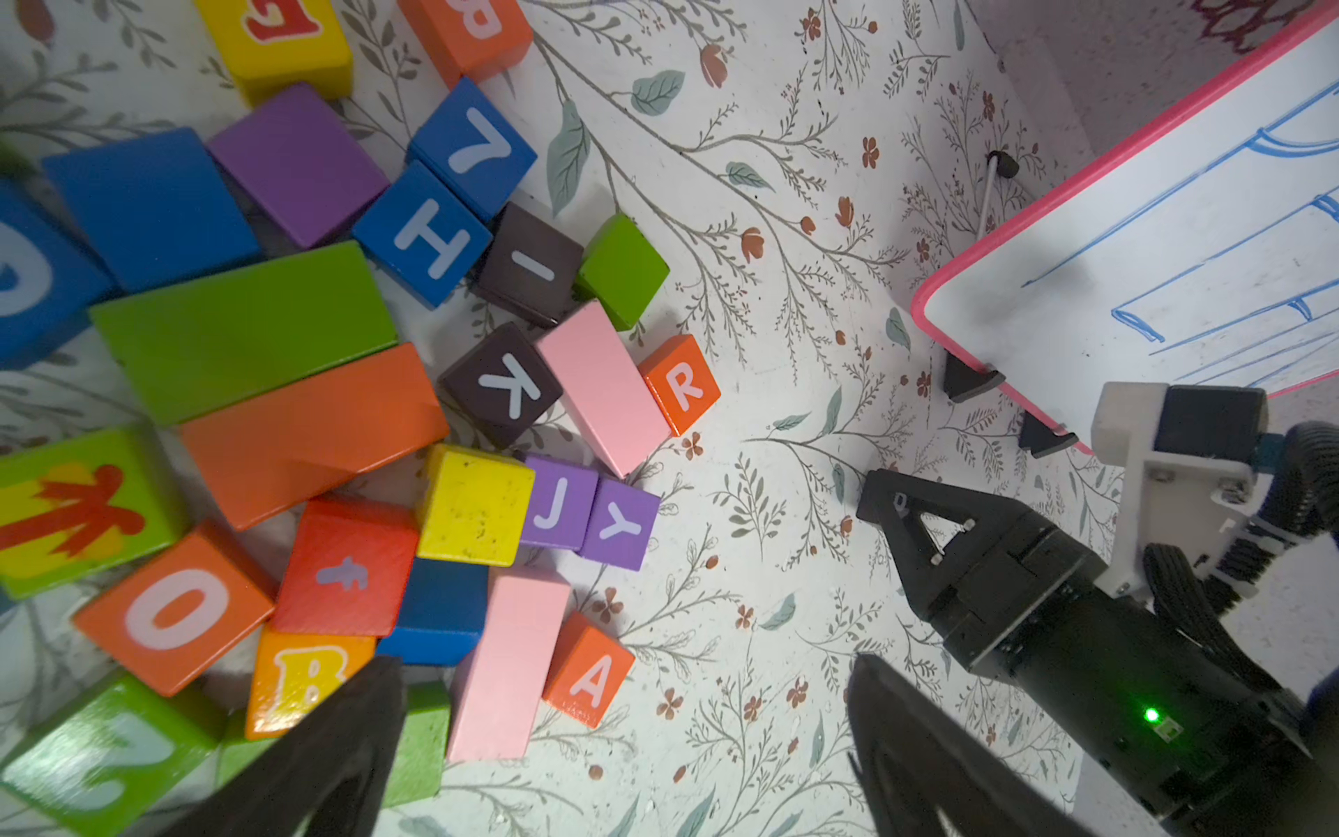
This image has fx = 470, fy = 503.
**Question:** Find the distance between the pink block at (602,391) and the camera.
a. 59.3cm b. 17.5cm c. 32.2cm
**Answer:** b

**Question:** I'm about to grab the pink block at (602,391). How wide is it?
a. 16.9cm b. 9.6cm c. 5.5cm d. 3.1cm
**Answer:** d

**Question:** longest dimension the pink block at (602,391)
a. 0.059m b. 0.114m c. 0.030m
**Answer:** a

